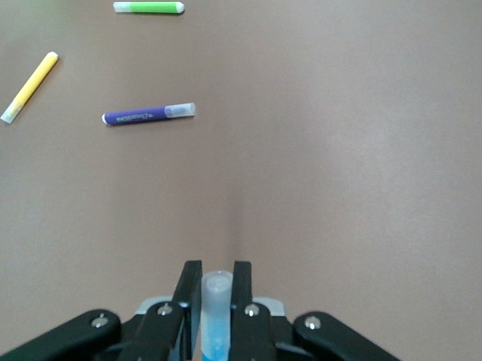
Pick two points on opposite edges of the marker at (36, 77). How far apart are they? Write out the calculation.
True size ~ 13.0 cm
Edges: (5, 120), (55, 53)
Size in pixels = sqrt((55 - 5)**2 + (120 - 53)**2) = 84 px
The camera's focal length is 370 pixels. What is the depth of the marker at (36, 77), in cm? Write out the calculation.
Depth = focal length * true size / size in pixels = 370 * 13.0 / 84 = 57.3 cm
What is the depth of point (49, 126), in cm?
52.5
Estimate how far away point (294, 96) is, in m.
0.411
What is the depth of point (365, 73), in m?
0.394
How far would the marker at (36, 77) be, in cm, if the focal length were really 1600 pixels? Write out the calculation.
Depth = focal length * true size / size in pixels = 1600 * 13.0 / 84 = 247.6 cm
